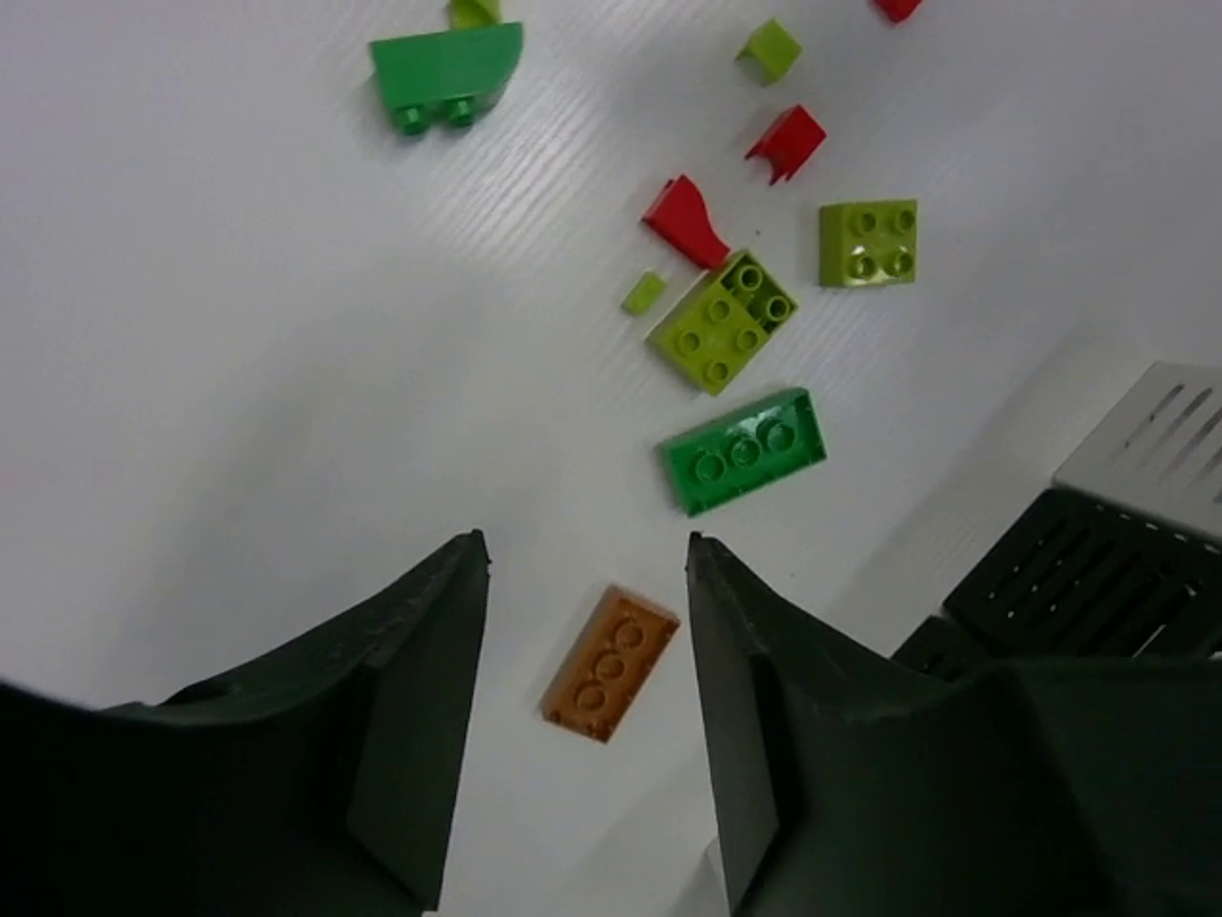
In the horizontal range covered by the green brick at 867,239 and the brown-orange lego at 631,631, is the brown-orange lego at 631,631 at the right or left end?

left

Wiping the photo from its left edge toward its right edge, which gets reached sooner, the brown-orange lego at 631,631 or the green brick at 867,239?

the brown-orange lego

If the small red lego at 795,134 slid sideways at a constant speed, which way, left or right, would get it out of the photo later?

left

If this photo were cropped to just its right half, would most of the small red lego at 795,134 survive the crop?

yes

